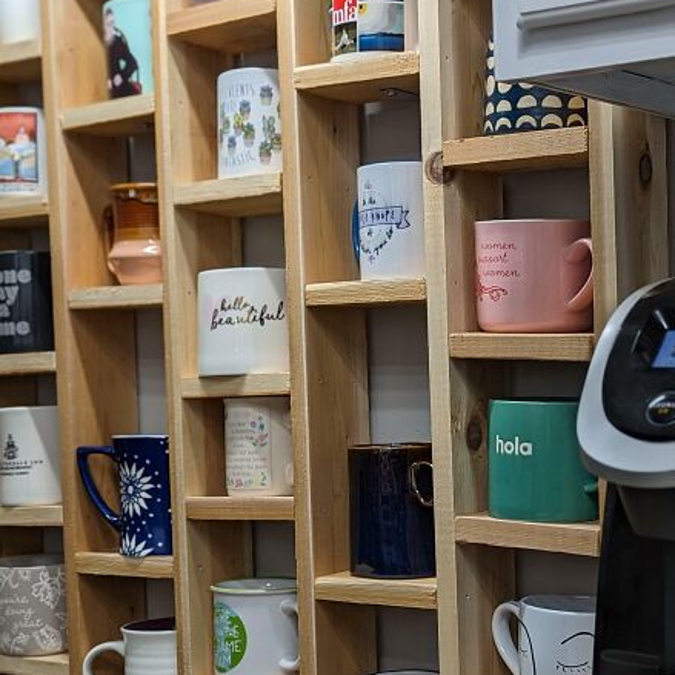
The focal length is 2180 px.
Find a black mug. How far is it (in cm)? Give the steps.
Location: (391, 511)
Opposite edges: (388, 445), (394, 577)
Size in pixels = √((394 - 388)² + (577 - 445)²) = 132 px
Actual size ≈ 9.8 cm
Depth = focal length × actual size / size in pixels = 2180 × 9.8 / 132 = 161.8 cm
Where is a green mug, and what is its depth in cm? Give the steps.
Location: (537, 462)
Opposite edges: (515, 399), (558, 520)
Size in pixels = √((558 - 515)² + (520 - 399)²) = 128 px
Actual size ≈ 9.0 cm
Depth = focal length × actual size / size in pixels = 2180 × 9.0 / 128 = 153.3 cm
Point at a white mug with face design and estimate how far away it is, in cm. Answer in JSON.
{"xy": [549, 655], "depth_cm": 153.2}
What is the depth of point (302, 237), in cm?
165.1
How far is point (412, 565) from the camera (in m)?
1.623
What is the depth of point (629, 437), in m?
1.204
